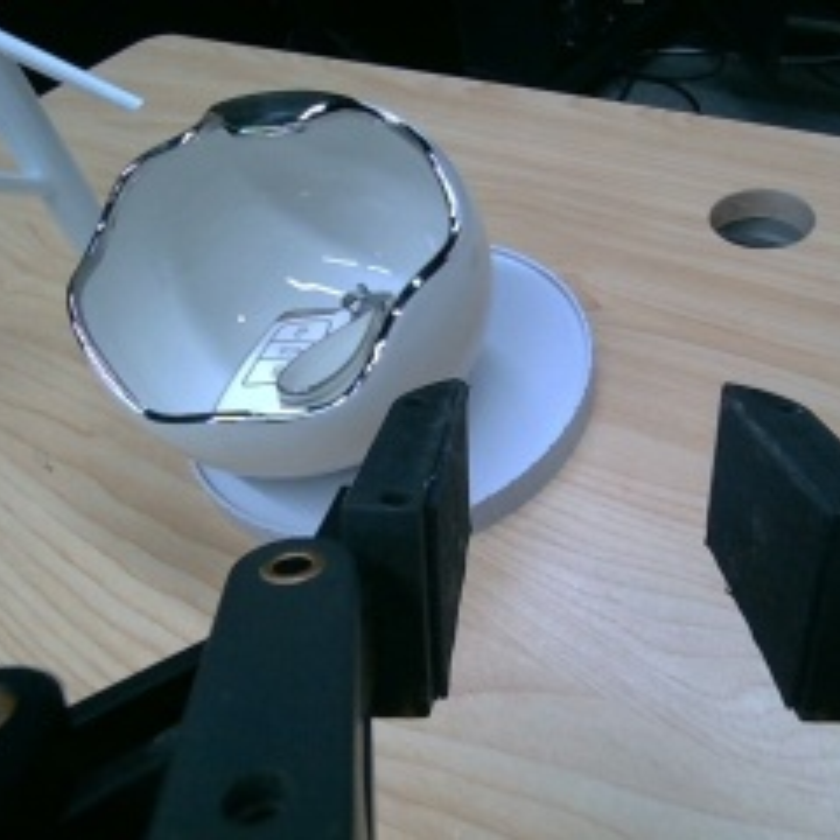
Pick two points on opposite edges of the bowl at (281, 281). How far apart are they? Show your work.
True span ≈ 12.5 cm
Opposite edges: (126, 407), (442, 152)
Apparent span = √((442 − 126)² + (407 − 152)²) = 406 px
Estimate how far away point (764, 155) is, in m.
0.41
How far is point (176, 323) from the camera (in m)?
0.28
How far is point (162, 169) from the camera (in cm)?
26.4
